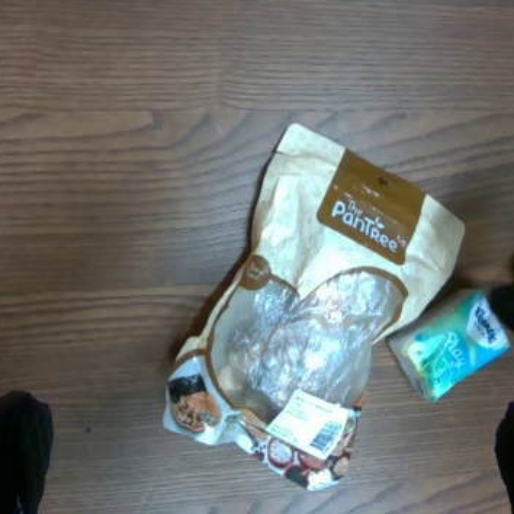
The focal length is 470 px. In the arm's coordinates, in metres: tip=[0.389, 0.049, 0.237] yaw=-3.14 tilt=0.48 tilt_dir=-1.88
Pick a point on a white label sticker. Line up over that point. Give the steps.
White label sticker: at (308, 424)
Where the gripper would land: (218, 303)
Error right in the image ≈ 0.060 m
Error up in the image ≈ -0.080 m
Image right, in the arm's axes = (cos(yaw), sin(yaw)) = (cos(-3.14), sin(-3.14)) = (-1.000, -0.002)
Image up, in the arm's axes = (-sin(yaw), cos(yaw)) = (0.002, -1.000)
Move = error right × image right + error up × image up = 0.060 × (-1.000, -0.002) + (-0.080) × (0.002, -1.000) = (-0.060, 0.080) m
Goal = tip + move = (0.389, 0.049) + (-0.060, 0.080) = (0.329, 0.129) m
Distance to move = √((-0.060)² + 0.080²) = 0.100 m
Lined up before the move (within 0.02 m)? 0.100 ≥ 0.02, so no
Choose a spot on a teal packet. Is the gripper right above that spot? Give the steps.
Teal packet: at (453, 340)
Where the gripper would land: (218, 303)
Error right in the image ≈ 0.164 m
Error up in the image ≈ -0.026 m
Image right, in the arm's axes = (cos(yaw), sin(yaw)) = (cos(-3.14), sin(-3.14)) = (-1.000, -0.002)
Image up, in the arm's axes = (-sin(yaw), cos(yaw)) = (0.002, -1.000)
Move = error right × image right + error up × image up = 0.164 × (-1.000, -0.002) + (-0.026) × (0.002, -1.000) = (-0.164, 0.026) m
Goal = tip + move = (0.389, 0.049) + (-0.164, 0.026) = (0.225, 0.075) m
Distance to move = √((-0.164)² + 0.026²) = 0.166 m
Lined up (within 0.02 m)? 0.166 ≥ 0.02, so no
